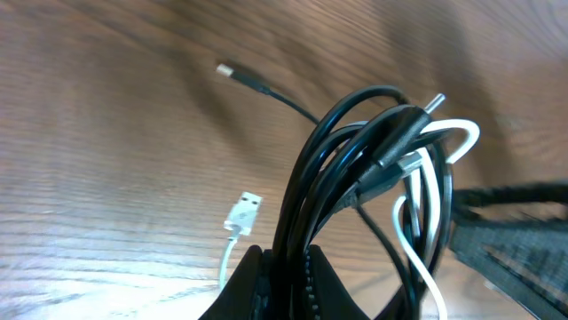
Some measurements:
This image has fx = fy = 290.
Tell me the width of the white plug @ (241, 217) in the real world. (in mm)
23 mm
